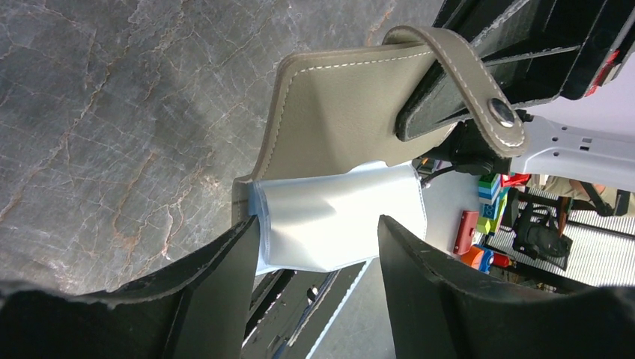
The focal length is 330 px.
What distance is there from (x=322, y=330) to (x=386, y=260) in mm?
352

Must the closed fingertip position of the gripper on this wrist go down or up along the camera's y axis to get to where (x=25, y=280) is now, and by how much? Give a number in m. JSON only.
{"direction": "down", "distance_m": 0.042}

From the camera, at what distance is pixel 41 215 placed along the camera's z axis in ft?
0.637

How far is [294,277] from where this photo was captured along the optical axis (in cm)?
37.5

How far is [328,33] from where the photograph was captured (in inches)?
13.21

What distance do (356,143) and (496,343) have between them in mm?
89

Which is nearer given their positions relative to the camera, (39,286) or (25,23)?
(25,23)

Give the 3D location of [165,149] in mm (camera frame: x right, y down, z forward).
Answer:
(-117, -24, 240)

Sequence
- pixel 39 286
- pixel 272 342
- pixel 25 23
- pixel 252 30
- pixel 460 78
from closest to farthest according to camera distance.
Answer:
pixel 460 78 → pixel 25 23 → pixel 39 286 → pixel 252 30 → pixel 272 342

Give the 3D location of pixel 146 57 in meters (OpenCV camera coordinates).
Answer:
(-0.119, -0.084, 0.218)

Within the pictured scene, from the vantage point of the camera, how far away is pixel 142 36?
213 millimetres

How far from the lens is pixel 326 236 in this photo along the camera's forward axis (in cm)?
16.3

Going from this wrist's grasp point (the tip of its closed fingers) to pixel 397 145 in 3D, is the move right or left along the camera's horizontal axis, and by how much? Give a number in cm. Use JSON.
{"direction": "right", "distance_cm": 3.6}

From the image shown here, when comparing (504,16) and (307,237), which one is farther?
(307,237)

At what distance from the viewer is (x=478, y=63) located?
0.098 metres

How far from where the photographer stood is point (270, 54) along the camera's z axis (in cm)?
28.9

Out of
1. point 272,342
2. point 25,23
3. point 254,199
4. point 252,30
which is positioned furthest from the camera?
point 272,342

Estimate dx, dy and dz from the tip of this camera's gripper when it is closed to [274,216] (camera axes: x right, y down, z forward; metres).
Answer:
(-0.020, -0.002, 0.000)

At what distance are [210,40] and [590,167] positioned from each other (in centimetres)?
41.3

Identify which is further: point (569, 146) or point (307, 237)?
point (569, 146)

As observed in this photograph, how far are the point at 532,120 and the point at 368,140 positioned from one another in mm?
362

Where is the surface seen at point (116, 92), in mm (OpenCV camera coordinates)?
(-134, -58, 209)

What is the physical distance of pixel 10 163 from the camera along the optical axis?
179 mm

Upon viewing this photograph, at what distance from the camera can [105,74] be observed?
7.98 inches

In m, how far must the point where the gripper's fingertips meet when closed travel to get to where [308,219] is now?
0.009

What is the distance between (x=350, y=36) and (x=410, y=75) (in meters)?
0.277
